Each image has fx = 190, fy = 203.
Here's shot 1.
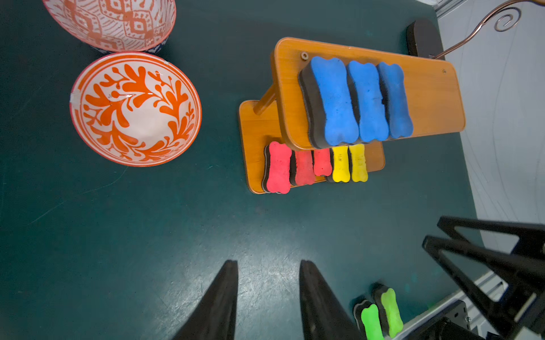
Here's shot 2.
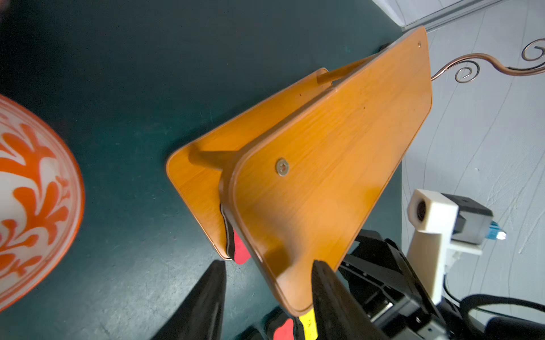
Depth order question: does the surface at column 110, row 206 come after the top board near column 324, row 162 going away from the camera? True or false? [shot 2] true
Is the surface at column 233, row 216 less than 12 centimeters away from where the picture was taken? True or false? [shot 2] true
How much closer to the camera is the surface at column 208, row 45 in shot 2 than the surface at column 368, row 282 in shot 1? 14.1 centimeters
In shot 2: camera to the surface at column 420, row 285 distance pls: 17.2 centimeters
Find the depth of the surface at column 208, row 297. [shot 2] 7.1 centimeters
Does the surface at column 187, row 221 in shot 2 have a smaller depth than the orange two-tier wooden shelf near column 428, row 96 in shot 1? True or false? true
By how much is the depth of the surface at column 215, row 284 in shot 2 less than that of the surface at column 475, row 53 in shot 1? 44.1 centimeters
